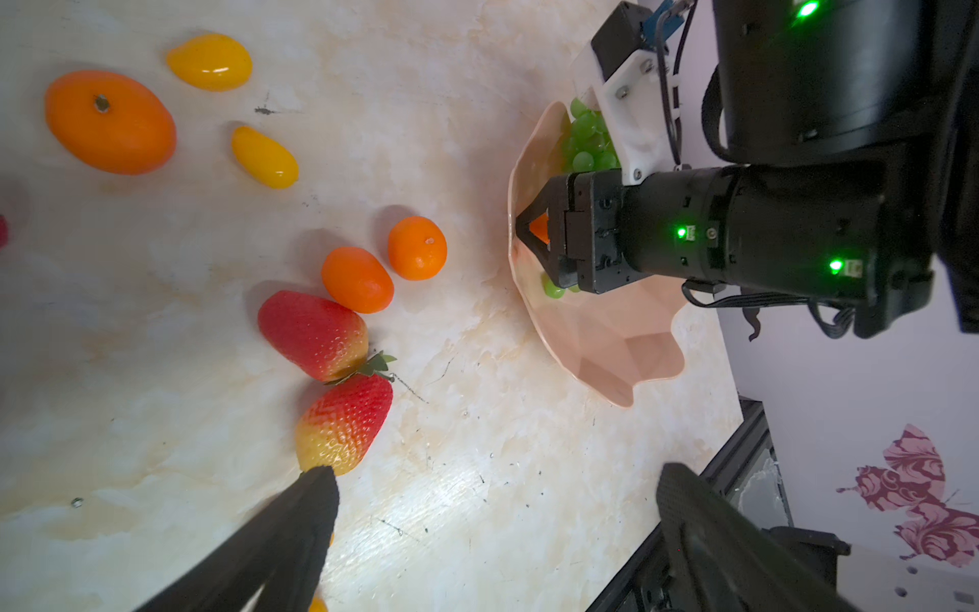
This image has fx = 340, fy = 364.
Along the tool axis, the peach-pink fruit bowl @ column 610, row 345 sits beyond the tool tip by twenty-two centimetres.
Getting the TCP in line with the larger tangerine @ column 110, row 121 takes seventeen centimetres left and eight centimetres up.
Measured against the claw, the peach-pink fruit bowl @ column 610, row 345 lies right.
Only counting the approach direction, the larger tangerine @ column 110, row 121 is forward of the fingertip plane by ten centimetres.
